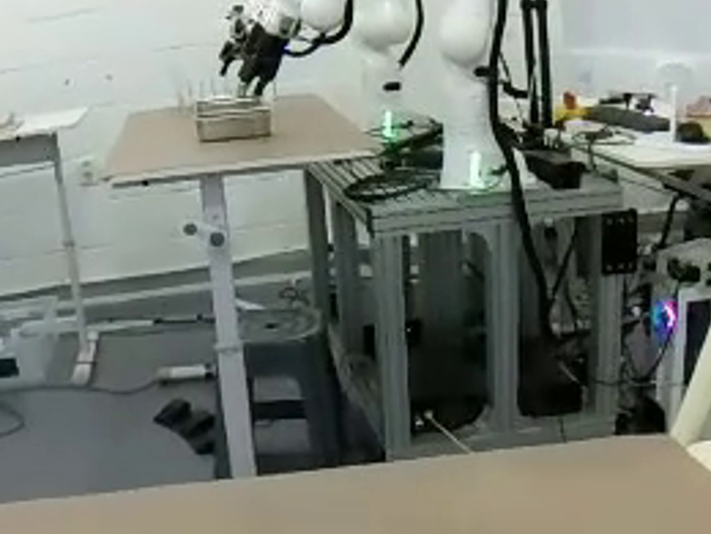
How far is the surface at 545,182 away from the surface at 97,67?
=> 2.16 m
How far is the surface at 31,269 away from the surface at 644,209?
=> 2.57 m
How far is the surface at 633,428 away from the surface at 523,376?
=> 0.34 m
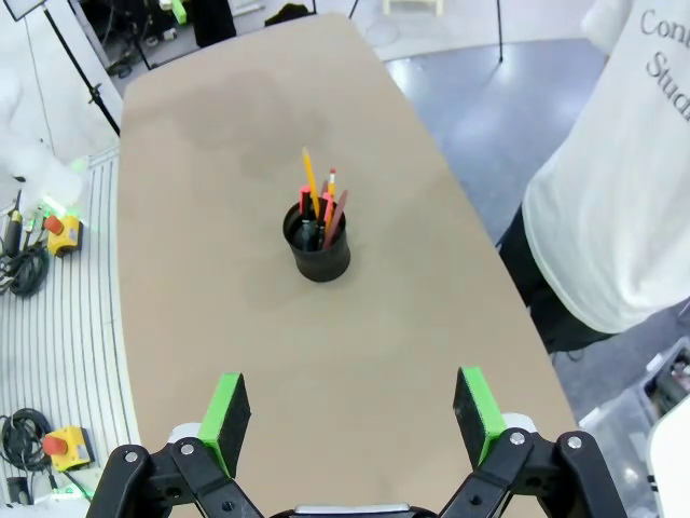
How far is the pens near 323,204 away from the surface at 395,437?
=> 0.32 m
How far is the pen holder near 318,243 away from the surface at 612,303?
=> 0.49 m
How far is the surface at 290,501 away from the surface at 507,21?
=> 3.10 m
